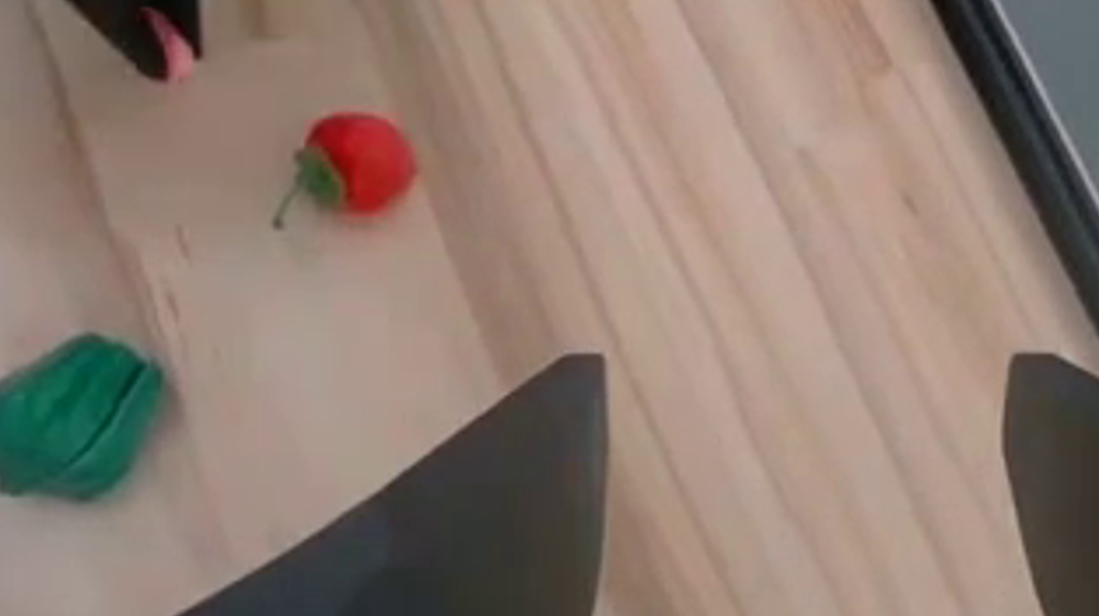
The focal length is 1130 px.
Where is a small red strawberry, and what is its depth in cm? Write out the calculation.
Position in the image: (355, 159)
Edges: (299, 170), (414, 157)
Size in the image = √((414 - 299)² + (170 - 157)²) = 116 px
True size ≈ 4.3 cm
Depth = focal length · true size / size in the image = 1130 · 4.3 / 116 = 41.9 cm
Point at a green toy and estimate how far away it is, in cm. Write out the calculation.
Position in the image: (61, 421)
Edges: (37, 360), (114, 489)
Size in the image = √((114 - 37)² + (489 - 360)²) = 150 px
True size ≈ 4.9 cm
Depth = focal length · true size / size in the image = 1130 · 4.9 / 150 = 36.9 cm
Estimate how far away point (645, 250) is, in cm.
48.9
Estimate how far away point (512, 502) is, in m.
0.073
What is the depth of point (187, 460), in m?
0.405
